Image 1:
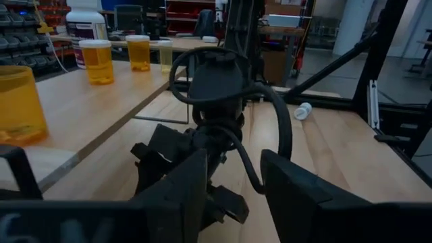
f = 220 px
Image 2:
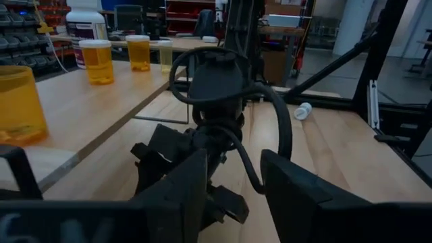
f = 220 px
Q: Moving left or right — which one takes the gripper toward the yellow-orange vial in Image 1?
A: Left.
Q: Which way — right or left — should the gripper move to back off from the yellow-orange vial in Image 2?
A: Right.
